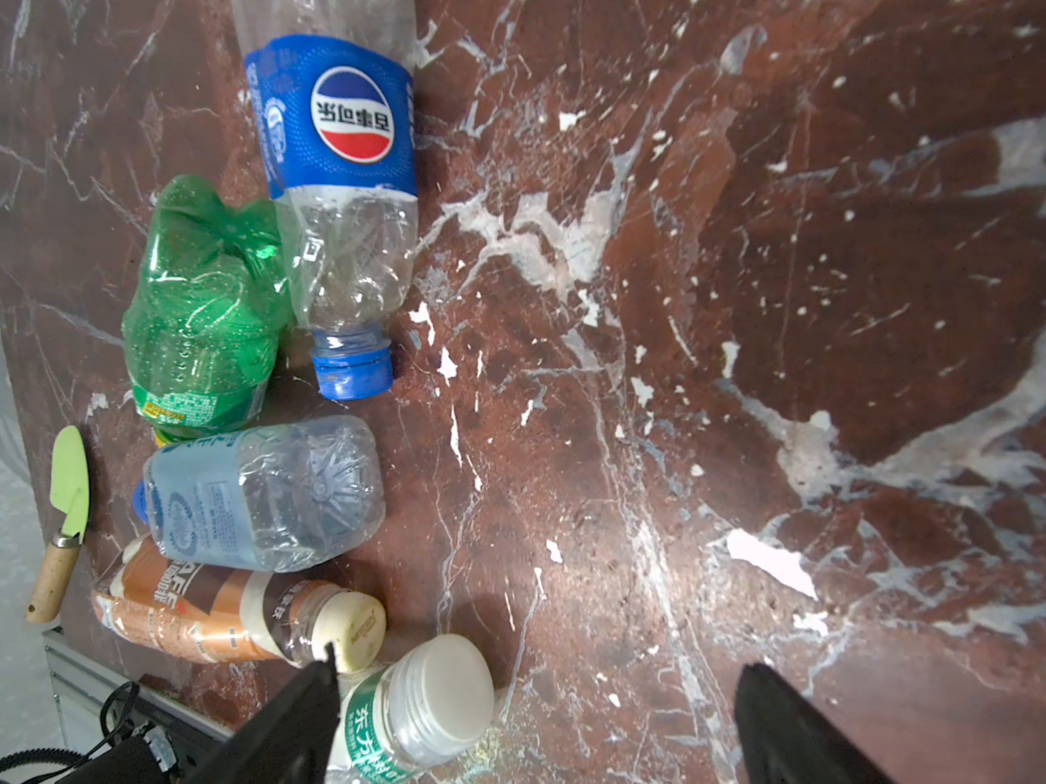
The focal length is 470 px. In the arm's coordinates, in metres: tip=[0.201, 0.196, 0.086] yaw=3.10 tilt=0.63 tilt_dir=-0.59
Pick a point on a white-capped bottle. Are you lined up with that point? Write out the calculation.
White-capped bottle: at (422, 705)
Where the gripper would land if lowered vertically: (647, 543)
Error right in the image ≈ -0.071 m
Error up in the image ≈ -0.060 m
Image right, in the arm's axes = (cos(yaw), sin(yaw)) = (cos(3.10), sin(3.10)) = (-0.999, 0.042)
Image up, in the arm's axes = (-sin(yaw), cos(yaw)) = (-0.042, -0.999)
Move = error right · image right + error up · image up = -0.071 · (-0.999, 0.042) + (-0.060) · (-0.042, -0.999) = (0.073, 0.057) m
Goal = tip + move = (0.201, 0.196) + (0.073, 0.057) = (0.274, 0.253) m
Distance to move = √(0.073² + 0.057²) = 0.093 m
Lined up (within 0.02 m)? 0.093 ≥ 0.02, so no
